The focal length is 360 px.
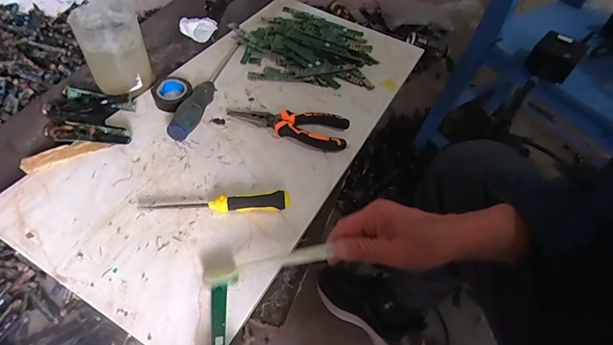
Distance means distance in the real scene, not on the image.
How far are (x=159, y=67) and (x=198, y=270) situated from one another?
0.34 m

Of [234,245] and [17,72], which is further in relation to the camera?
[17,72]

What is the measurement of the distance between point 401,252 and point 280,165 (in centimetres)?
18.5

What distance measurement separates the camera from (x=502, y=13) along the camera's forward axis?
63.5 centimetres

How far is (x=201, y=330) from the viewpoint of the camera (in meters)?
0.32

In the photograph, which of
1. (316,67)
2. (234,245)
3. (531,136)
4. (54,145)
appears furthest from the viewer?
(531,136)

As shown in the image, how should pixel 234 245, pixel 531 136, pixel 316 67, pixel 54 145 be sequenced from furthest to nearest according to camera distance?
pixel 531 136, pixel 316 67, pixel 54 145, pixel 234 245

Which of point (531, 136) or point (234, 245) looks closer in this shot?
point (234, 245)

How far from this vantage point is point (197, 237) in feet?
1.24

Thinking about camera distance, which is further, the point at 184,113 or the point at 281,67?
the point at 281,67

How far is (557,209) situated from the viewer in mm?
341

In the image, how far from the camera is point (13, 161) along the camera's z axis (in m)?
0.42

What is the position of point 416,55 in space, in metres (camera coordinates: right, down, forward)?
(0.181, -0.193, 0.600)

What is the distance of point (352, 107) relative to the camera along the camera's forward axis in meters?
0.52

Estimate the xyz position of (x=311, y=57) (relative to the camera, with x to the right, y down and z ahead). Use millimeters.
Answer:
(7, -178, 560)

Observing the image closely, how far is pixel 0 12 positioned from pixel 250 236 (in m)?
1.23

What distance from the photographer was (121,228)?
0.37 metres

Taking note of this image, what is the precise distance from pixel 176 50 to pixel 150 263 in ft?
1.18

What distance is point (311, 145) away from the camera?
46.5 centimetres

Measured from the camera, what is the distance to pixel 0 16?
108.2 cm

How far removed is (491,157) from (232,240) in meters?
0.30

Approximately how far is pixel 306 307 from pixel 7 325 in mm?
563

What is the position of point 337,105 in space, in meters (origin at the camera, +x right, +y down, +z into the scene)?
(0.044, -0.096, 0.519)
